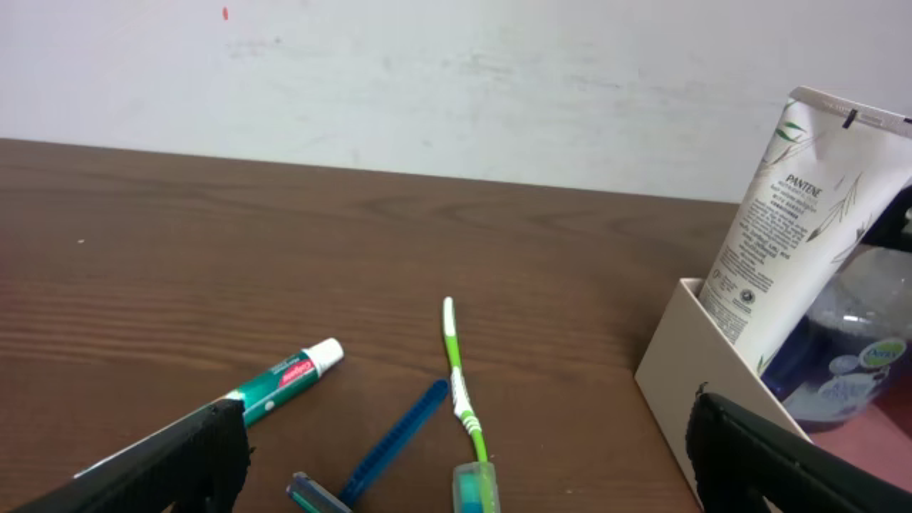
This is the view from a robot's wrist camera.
- If you guide a person facing the camera toward the tube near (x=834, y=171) by clock directions, with 12 straight ahead, is it closer to 3 o'clock or 9 o'clock?
- 9 o'clock
- If the gripper was sweeping leftward in the camera view to line up with the bottle near (x=844, y=356) and stopped now, which describes its error, overshot or stopped short?
- Overshot
- To get the tube closer to the gripper, should someone slide it left or right in the camera image?
- Left
- Viewing this photo on a small screen that starts at the top and scrolls down, which of the bottle near (x=844, y=356) or the tube comes into view last?
- The bottle
